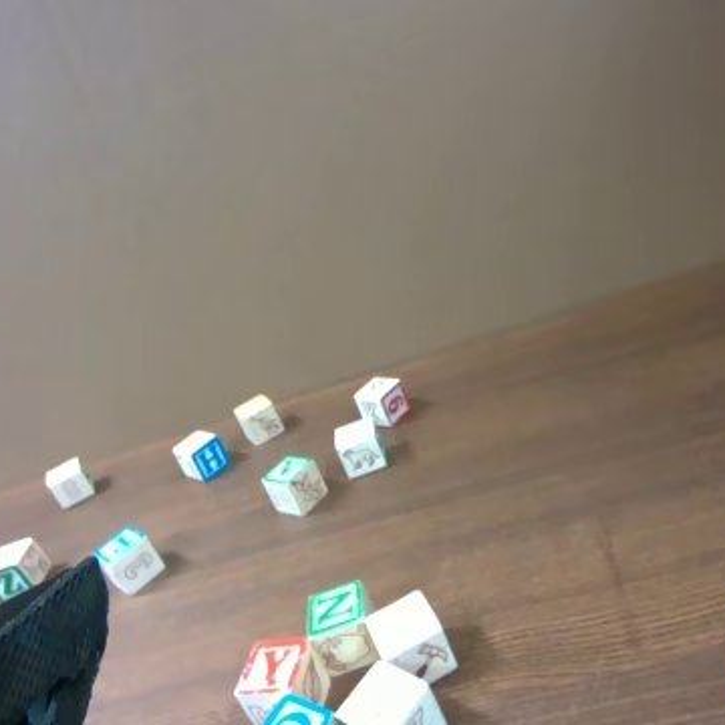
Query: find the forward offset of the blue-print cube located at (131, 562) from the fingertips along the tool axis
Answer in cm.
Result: 27.0cm
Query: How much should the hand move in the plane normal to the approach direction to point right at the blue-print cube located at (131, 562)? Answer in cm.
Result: left: 19.8cm, down: 23.5cm
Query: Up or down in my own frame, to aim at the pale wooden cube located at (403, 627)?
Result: down
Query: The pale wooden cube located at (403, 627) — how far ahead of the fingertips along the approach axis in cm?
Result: 15.4cm
